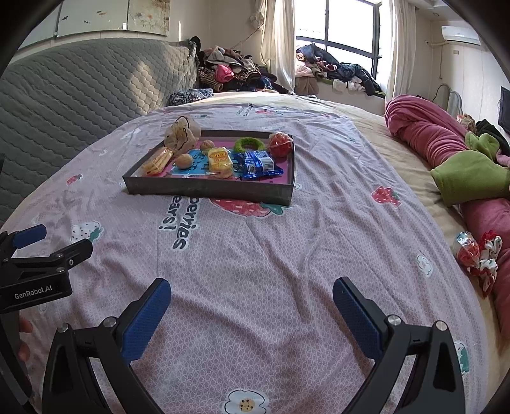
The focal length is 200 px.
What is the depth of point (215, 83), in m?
1.378
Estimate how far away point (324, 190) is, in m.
0.304
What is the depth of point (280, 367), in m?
0.120
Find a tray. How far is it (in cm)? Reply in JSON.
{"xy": [275, 190], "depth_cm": 27.1}
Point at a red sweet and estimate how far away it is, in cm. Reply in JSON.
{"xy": [280, 143], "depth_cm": 34.6}
